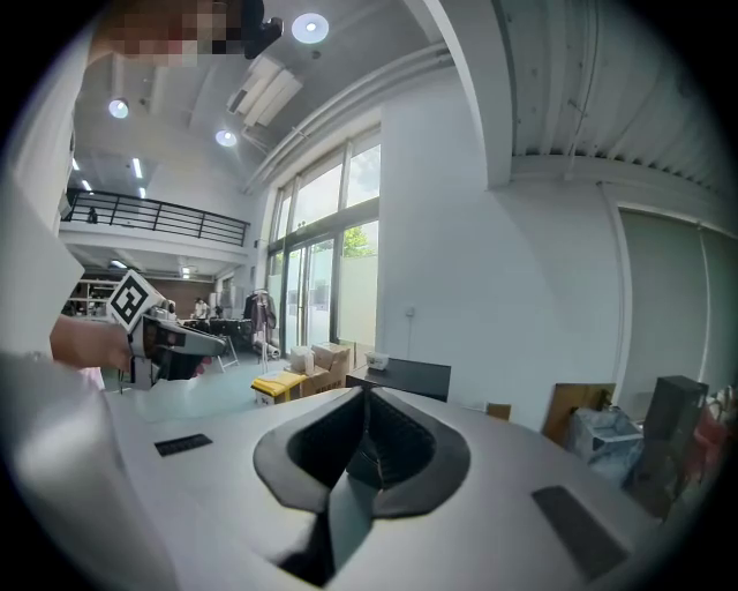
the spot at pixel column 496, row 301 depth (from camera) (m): 1.25
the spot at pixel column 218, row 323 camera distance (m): 2.39
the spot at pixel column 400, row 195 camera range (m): 1.81
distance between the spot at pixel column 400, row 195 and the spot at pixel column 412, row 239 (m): 0.58
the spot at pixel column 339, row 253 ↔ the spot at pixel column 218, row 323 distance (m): 2.40
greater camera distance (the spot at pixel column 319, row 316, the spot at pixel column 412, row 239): spot at pixel column 319, row 316
